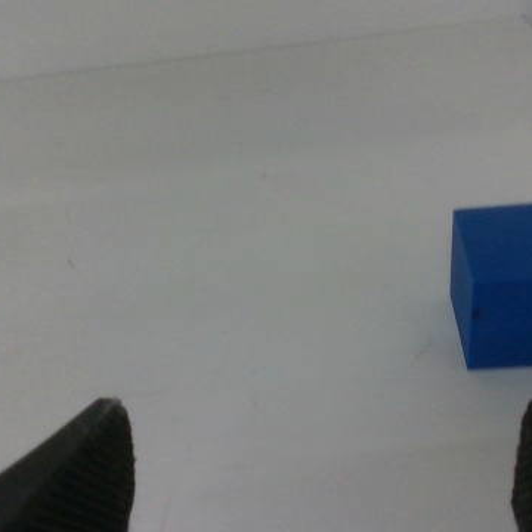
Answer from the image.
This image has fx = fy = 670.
Q: For alignment with the blue cube, what lateral step should the arm take in mm? A rough figure will do. Answer in JSON. Count right as positive.
A: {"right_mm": 84}
Q: Determine if the end effector, advanced 67 millimetres along its pointing direction, would still be short of the blue cube. Answer in JSON.
A: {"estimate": true}
